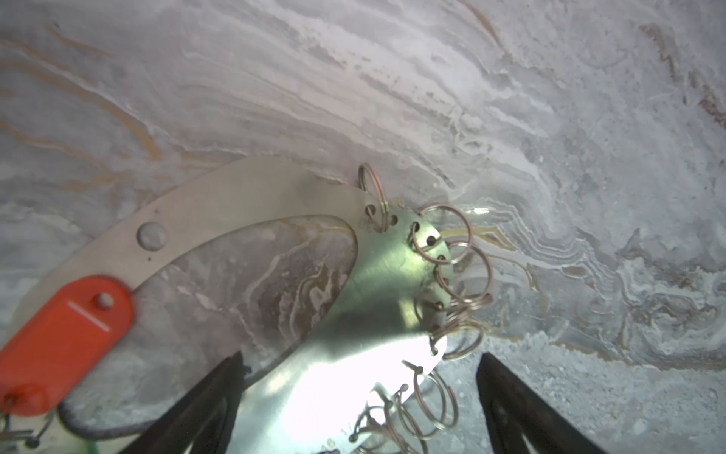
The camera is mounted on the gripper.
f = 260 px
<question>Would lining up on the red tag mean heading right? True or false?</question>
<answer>False.</answer>
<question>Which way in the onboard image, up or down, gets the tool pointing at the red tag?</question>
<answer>up</answer>
